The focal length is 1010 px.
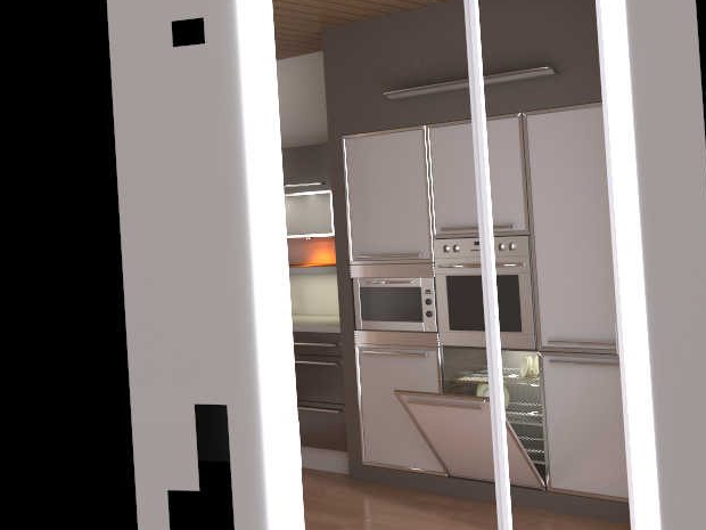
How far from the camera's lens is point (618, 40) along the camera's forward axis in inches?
169

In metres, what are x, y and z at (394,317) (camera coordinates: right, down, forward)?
(0.24, 0.30, 5.83)

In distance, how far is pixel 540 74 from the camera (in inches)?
199

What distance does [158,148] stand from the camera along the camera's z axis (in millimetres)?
2284

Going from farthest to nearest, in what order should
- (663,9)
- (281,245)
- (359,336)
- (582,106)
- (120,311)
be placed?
1. (359,336)
2. (582,106)
3. (663,9)
4. (281,245)
5. (120,311)

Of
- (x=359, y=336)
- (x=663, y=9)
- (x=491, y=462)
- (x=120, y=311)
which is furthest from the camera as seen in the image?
(x=359, y=336)

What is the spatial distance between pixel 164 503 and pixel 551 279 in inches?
129

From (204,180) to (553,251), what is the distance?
3.11 metres

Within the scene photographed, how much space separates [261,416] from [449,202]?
10.4ft

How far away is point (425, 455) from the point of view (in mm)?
5776

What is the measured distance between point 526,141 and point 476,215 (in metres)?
0.49

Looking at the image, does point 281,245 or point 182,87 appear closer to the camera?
point 182,87

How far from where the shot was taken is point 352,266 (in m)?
5.99

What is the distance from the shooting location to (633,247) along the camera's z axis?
171 inches

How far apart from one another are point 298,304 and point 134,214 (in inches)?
192

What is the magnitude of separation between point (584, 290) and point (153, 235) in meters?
3.25

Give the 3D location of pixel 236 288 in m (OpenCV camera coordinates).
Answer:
(-0.29, 0.06, 2.47)

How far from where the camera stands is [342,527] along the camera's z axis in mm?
5209

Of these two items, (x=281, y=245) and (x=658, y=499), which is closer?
(x=281, y=245)

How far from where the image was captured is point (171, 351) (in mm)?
2307

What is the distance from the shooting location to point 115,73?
219cm

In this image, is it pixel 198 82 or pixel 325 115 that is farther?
pixel 325 115

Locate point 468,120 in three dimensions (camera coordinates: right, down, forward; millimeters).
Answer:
(619, -776, 5418)
